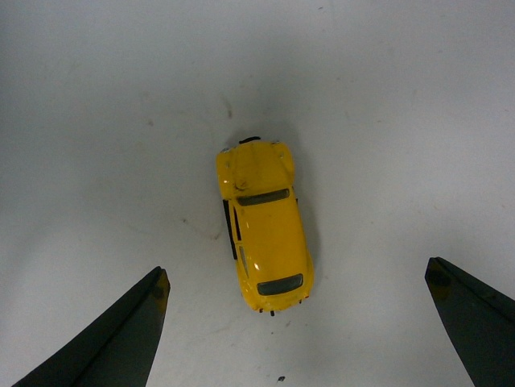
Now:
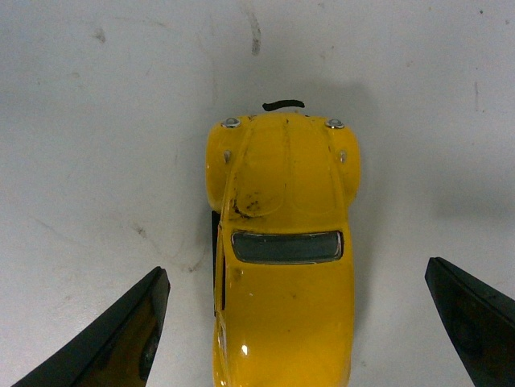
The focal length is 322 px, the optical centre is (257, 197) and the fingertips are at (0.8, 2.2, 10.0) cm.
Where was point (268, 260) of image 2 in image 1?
[255, 204]
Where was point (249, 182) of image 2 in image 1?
[240, 174]
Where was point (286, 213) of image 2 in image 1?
[260, 184]
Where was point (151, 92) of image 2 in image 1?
[180, 145]
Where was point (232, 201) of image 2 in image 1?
[233, 184]
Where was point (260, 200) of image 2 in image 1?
[246, 181]
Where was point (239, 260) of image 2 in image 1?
[242, 206]
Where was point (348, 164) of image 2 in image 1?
[285, 158]
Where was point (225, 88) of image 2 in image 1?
[218, 137]
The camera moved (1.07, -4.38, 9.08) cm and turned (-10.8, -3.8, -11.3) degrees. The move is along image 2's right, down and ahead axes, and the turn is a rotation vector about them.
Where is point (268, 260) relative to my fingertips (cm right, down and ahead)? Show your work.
In image 1: (255, 204)
Lens distortion: small
With the camera's turn undone = (255, 204) rotated by (10.8, 3.8, 11.3) degrees = (281, 145)
Parallax in y = 145 − 260 = -115 px
Pixels from centre = 145 − 197 = -52 px
Depth = (focal length × move down − pixels from centre × move ahead) ÷ parallax = (322 × (-4.38) − (-52) × 9.08) ÷ (-115) = (-1410.36 − (-472.16)) ÷ (-115) = -938.2 ÷ (-115) = 8.2 cm
Right of the camera = (x − centre x) × depth ÷ focal length = (268 − 257) × 8.2 ÷ 322 = 0.3 cm
Down from the camera = (y − centre y) × depth ÷ focal length = (260 − 197) × 8.2 ÷ 322 = 1.6 cm
Offset = (right, down, depth) − fingertips = (0.3, 1.6, 8.2) − (0.8, 2.2, 10.0) = (-0.5, -0.6, -1.8) cm
Between the fingers? maybe
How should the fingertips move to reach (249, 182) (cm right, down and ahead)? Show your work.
In image 1: (240, 174)
Lens distortion: small
With the camera's turn undone = (240, 174) rotated by (10.8, 3.8, 11.3) degrees = (272, 111)
Parallax in y = 111 − 182 = -71 px
Pixels from centre = 111 − 197 = -86 px
Depth = (focal length × move down − pixels from centre × move ahead) ÷ parallax = (322 × (-4.38) − (-86) × 9.08) ÷ (-71) = (-1410.36 − (-780.88)) ÷ (-71) = -629.48 ÷ (-71) = 8.9 cm
Right of the camera = (x − centre x) × depth ÷ focal length = (249 − 257) × 8.9 ÷ 322 = -0.2 cm
Down from the camera = (y − centre y) × depth ÷ focal length = (182 − 197) × 8.9 ÷ 322 = -0.4 cm
Offset = (right, down, depth) − fingertips = (-0.2, -0.4, 8.9) − (0.8, 2.2, 10.0) = (-1.0, -2.6, -1.1) cm
Between the fingers? no
